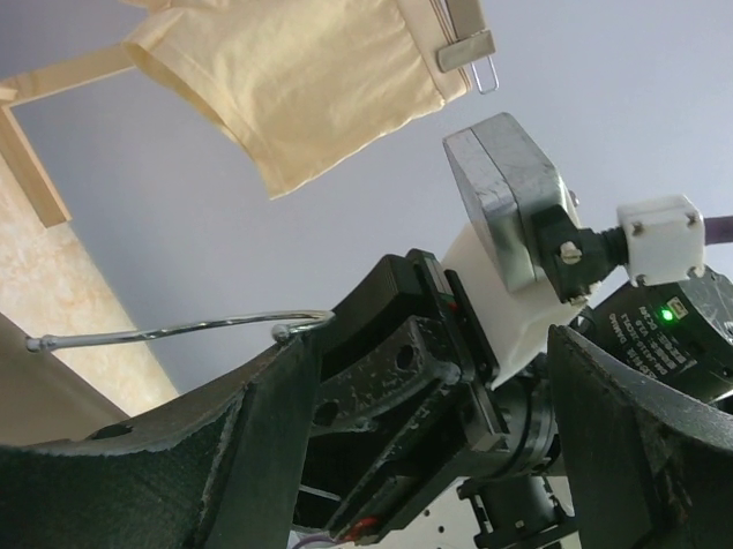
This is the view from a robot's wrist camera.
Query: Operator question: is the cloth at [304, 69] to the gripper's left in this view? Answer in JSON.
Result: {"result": true}
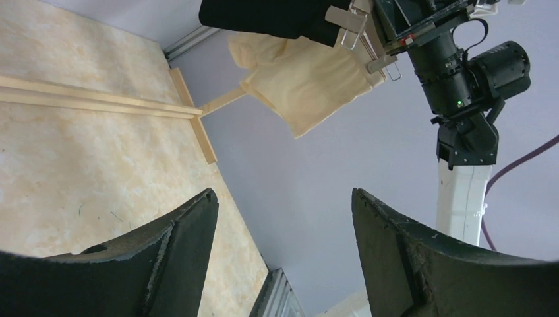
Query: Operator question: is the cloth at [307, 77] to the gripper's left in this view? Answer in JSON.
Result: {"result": false}
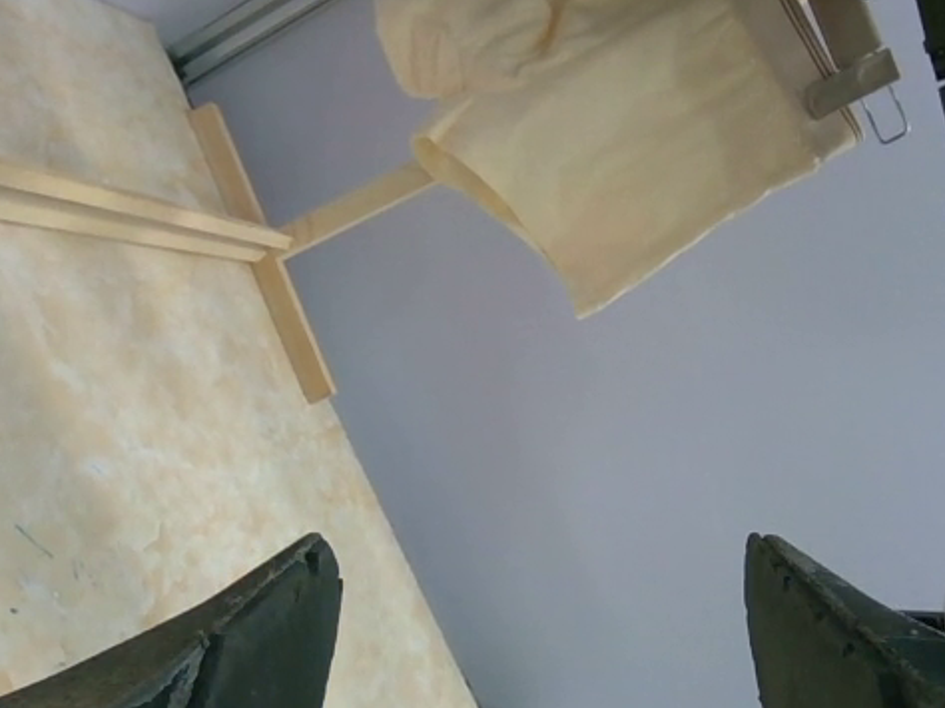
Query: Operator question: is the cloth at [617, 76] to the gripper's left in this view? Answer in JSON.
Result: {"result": false}
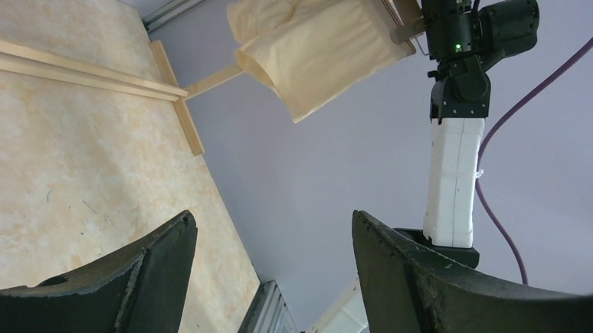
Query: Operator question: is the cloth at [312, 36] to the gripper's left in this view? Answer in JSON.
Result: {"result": false}
